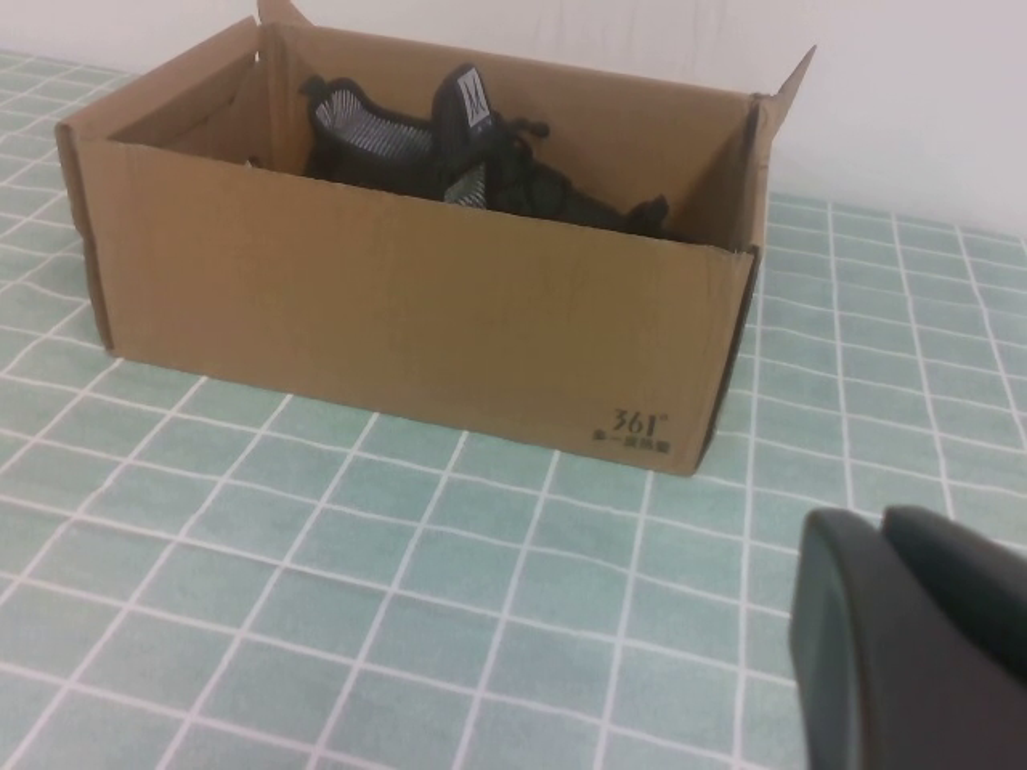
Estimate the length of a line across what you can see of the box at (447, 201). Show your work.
Real size ~ 31.7 cm
Edges: (61, 123), (756, 265)
Size in the image = sqrt((756 - 61)**2 + (265 - 123)**2) = 709 px
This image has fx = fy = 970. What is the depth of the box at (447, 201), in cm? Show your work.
Depth = focal length * real size / size in the image = 970 * 31.7 / 709 = 43.4 cm
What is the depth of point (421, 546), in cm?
42.4
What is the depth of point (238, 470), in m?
0.46
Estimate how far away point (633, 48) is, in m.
0.74
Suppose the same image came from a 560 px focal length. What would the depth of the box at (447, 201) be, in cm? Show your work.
Depth = focal length * real size / size in the image = 560 * 31.7 / 709 = 25.0 cm
